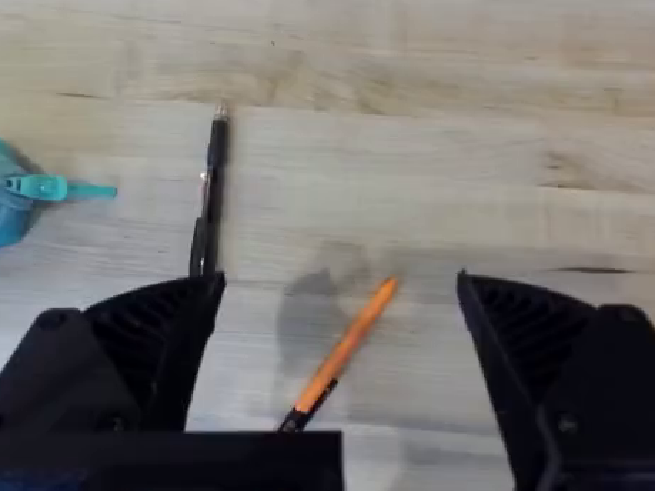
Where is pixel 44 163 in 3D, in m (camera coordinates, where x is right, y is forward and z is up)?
(-0.214, 0.399, 0.062)

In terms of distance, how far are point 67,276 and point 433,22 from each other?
0.333m

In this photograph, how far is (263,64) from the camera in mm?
396

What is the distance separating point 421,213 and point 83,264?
0.253 m

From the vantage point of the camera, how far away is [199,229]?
38.1 centimetres

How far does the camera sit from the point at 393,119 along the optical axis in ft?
1.268

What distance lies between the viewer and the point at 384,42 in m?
0.392

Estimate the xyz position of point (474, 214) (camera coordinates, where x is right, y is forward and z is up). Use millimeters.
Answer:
(107, 378, 22)

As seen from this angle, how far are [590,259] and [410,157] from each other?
0.148 meters

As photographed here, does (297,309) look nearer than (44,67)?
Yes

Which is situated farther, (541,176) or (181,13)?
(181,13)

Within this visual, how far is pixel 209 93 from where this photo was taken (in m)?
0.396

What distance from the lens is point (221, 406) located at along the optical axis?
37.8cm

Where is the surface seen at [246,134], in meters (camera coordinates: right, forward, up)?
(-0.061, 0.392, 0.083)

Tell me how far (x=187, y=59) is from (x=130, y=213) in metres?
0.125

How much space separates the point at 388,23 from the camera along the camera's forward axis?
1.288 feet

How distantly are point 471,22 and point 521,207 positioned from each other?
0.476ft

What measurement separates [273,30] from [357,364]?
258 millimetres

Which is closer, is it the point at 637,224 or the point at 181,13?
the point at 637,224

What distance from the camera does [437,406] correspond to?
0.369 metres

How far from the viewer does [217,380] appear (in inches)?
14.94
